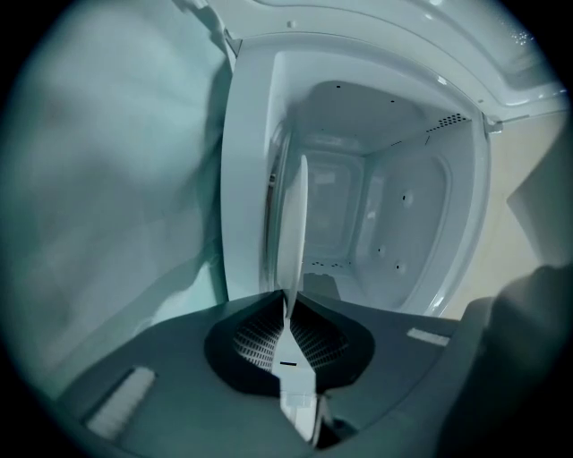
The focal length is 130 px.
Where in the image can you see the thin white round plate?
[292, 223]

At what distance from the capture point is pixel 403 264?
0.172 m

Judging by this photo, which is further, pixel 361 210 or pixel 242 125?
pixel 361 210

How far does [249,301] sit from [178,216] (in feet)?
0.231

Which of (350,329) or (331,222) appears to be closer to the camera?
(350,329)

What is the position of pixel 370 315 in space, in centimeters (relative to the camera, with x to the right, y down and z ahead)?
(4.2, 4.5, 5.3)

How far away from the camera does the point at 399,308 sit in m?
0.152

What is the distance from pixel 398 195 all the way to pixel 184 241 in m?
0.306

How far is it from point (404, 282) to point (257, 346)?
22.2 centimetres

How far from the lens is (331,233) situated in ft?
1.169

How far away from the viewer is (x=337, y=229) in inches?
13.78

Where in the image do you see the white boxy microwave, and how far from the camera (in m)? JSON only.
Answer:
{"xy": [402, 223], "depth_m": 0.187}

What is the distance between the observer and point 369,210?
290mm

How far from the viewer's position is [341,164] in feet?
0.947

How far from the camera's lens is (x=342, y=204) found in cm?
32.6

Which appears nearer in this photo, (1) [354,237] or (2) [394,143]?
(2) [394,143]

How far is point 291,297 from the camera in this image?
91 millimetres

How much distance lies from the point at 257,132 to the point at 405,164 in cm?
25.0

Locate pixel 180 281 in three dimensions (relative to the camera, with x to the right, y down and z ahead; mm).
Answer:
(-75, 40, 78)
